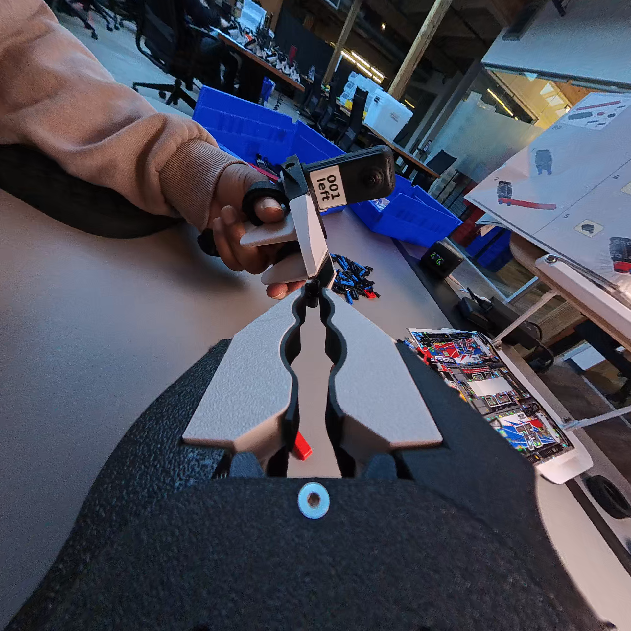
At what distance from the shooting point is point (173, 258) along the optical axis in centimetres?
26.3

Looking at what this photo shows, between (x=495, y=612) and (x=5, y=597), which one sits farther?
(x=5, y=597)

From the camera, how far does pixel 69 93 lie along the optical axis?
221 millimetres

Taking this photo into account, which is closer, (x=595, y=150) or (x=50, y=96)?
(x=50, y=96)

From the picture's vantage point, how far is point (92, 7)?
3.575 metres

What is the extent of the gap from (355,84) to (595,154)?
17.356 ft

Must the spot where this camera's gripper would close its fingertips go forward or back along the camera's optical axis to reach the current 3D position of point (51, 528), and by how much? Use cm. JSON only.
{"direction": "back", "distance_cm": 3.8}

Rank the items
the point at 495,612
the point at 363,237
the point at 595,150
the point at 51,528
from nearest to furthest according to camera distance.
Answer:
1. the point at 495,612
2. the point at 51,528
3. the point at 595,150
4. the point at 363,237

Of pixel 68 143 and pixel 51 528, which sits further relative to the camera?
pixel 68 143

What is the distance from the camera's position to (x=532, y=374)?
48.2cm

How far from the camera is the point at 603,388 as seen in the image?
286.9 cm

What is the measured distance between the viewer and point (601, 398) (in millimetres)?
2718

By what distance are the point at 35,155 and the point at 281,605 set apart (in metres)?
0.369

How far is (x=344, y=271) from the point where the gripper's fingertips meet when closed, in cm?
26.6

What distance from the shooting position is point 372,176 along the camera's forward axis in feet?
0.832

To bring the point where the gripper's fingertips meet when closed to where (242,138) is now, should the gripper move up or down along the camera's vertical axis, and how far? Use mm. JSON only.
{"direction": "up", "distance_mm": 312}

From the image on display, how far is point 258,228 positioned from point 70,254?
0.154m

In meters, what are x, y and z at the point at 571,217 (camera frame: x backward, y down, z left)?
(-0.316, -0.117, -0.306)

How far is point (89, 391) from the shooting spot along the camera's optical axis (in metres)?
0.155

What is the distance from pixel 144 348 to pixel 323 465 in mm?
152

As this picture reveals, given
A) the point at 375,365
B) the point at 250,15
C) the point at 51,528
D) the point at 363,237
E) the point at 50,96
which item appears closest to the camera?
the point at 375,365

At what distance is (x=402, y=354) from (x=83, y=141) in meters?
0.318

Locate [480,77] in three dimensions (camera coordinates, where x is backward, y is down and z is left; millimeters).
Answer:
(-4984, -4489, -3103)

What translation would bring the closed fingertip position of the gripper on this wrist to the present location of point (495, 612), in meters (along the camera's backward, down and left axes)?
(0.115, 0.057, -0.026)

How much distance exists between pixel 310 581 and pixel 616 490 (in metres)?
0.493

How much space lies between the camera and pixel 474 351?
410 mm

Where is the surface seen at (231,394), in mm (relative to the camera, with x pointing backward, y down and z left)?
(-75, 22, 24)
